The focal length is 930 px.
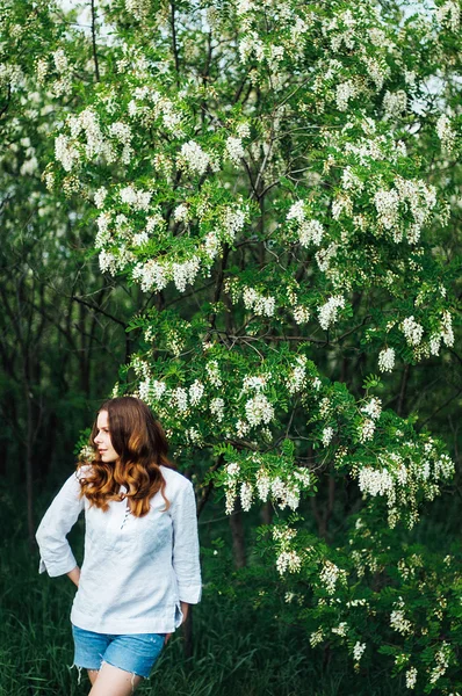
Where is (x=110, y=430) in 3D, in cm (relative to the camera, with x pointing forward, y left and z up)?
(315, 41, -28)

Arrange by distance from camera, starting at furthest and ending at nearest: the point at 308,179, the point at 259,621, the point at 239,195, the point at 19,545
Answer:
the point at 19,545 → the point at 259,621 → the point at 308,179 → the point at 239,195

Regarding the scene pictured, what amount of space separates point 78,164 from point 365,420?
2058mm

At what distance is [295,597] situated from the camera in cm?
616

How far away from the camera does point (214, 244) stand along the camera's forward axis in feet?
14.4

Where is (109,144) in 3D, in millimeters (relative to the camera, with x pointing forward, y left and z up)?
(4906, 643, 1080)

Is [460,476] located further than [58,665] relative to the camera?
Yes

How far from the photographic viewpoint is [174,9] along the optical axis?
18.4 feet

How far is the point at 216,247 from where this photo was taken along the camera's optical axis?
4.39 metres

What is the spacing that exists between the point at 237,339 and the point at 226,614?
263cm

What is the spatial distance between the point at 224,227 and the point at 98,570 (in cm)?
190

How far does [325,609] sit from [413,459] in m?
1.10

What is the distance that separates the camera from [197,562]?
10.6 ft

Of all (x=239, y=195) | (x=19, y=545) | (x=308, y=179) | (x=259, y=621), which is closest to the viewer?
(x=239, y=195)

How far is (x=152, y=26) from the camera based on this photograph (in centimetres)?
581

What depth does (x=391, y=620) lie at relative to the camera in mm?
5270

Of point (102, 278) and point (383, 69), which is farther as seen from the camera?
point (102, 278)

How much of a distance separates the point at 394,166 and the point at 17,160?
4785 millimetres

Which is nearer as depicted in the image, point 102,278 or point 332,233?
point 332,233

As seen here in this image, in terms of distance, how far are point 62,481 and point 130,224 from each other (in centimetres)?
648

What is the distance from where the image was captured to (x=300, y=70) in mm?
5375

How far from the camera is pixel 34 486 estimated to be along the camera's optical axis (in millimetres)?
10578

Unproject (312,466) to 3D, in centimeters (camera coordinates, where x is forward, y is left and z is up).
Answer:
(503, -44, -65)
